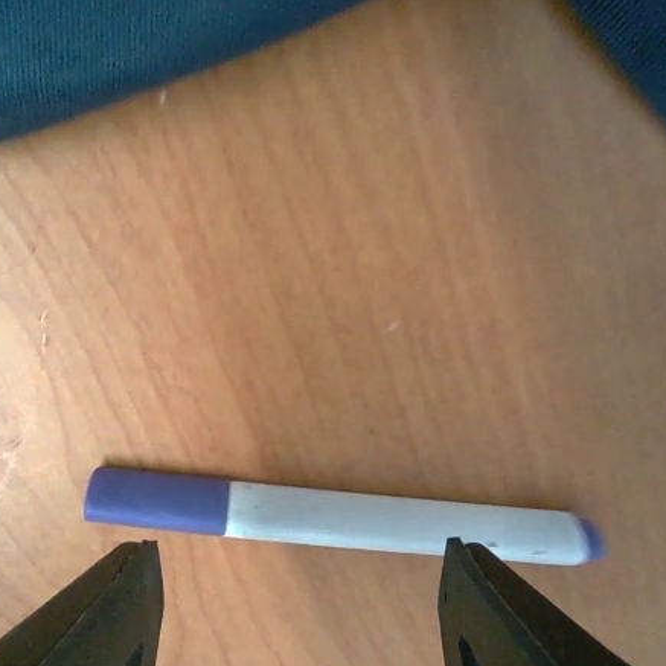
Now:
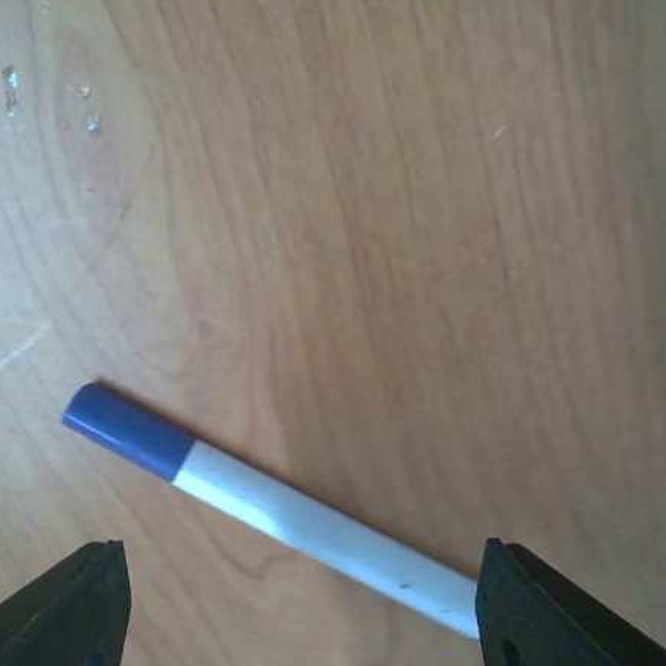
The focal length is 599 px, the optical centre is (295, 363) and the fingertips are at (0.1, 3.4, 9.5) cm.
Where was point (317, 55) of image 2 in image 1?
[202, 273]
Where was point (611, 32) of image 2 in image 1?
[489, 224]
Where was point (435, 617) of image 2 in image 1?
out of view
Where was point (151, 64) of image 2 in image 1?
[25, 300]
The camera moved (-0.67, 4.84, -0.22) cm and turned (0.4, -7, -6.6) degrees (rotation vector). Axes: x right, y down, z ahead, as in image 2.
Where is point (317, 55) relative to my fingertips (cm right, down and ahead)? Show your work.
Same point in image 1: (202, 273)
Lens distortion: small
With the camera's turn undone = (202, 273) rotated by (-0.4, 7, 6.6) degrees = (286, 272)
Disparity in y = 272 - 55 = 217 px
Pixels from centre = 272 - 363 = -91 px
Depth = (focal length * move down - pixels from centre * move ahead) / disparity = (599 * 4.84 - (-91) * (-0.22)) / 217 = (2899.16 - 20.02) / 217 = 2879.14 / 217 = 13.3 cm
Right of the camera = (x - centre x) * depth / focal length = (317 - 295) * 13.3 / 599 = 0.5 cm
Down from the camera = (y - centre y) * depth / focal length = (55 - 363) * 13.3 / 599 = -6.8 cm
Offset = (right, down, depth) - fingertips = (0.5, -6.8, 13.3) - (0.1, 3.4, 9.5) = (0.4, -10.2, 3.8) cm
Would closing now pinch that exact spot? no
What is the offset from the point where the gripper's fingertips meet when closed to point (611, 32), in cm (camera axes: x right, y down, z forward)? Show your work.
Same point in image 1: (489, 224)
Lens distortion: small
With the camera's turn undone = (489, 224) rotated by (-0.4, 7, 6.6) degrees = (589, 250)
Disparity in y = 250 - 32 = 218 px
Pixels from centre = 250 - 363 = -113 px
Depth = (focal length * move down - pixels from centre * move ahead) / disparity = (599 * 4.84 - (-113) * (-0.22)) / 218 = (2899.16 - 24.86) / 218 = 2874.3 / 218 = 13.2 cm
Right of the camera ≈ 7.1 cm
Down from the camera ≈ -7.4 cm
Offset = (right, down, depth) - fingertips = (7.1, -7.4, 13.2) - (0.1, 3.4, 9.5) = (7.0, -10.8, 3.7) cm
Would closing now pinch that exact spot? no
